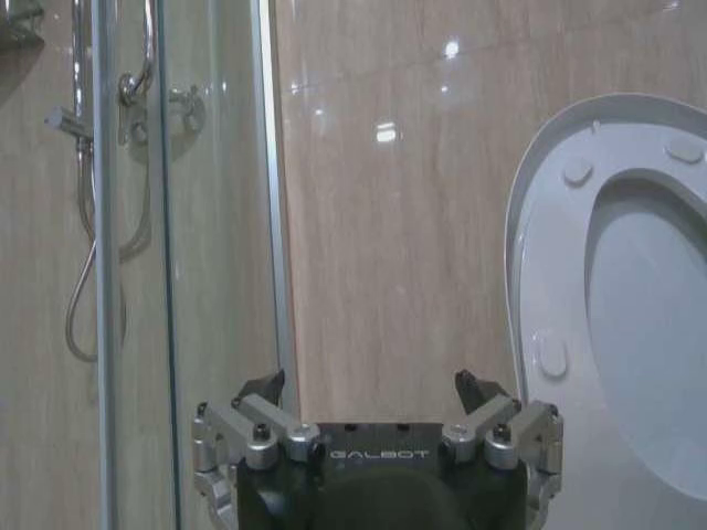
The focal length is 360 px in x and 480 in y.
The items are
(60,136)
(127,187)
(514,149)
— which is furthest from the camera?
(60,136)

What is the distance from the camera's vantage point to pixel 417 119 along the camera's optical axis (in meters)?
0.804

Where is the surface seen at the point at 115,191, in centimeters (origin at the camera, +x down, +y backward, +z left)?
(-7.0, -41.8, 27.7)

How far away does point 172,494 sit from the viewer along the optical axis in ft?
1.487

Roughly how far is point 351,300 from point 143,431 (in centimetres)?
46.5

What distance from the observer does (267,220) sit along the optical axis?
2.684 ft

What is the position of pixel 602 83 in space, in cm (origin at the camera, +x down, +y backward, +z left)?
(-29.7, -74.9, -52.3)

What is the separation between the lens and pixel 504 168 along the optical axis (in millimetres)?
771

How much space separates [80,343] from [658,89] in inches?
53.59

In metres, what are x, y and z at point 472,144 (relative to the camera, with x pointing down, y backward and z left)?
(-0.208, -0.783, -0.257)

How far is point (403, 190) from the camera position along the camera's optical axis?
2.625 feet

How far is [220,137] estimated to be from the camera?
655 mm

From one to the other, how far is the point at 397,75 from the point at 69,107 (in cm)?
83.6

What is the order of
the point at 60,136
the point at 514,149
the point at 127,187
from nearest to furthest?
1. the point at 127,187
2. the point at 514,149
3. the point at 60,136

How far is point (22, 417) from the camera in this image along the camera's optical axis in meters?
0.900

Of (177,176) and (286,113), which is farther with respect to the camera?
(286,113)

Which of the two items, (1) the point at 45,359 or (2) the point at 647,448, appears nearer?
(2) the point at 647,448

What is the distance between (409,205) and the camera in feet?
2.615

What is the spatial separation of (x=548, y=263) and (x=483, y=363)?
0.342 metres

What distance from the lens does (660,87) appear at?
72.9 cm

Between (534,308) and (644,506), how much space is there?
18.8 cm

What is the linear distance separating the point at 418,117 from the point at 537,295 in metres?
0.462

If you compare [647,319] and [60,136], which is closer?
[647,319]
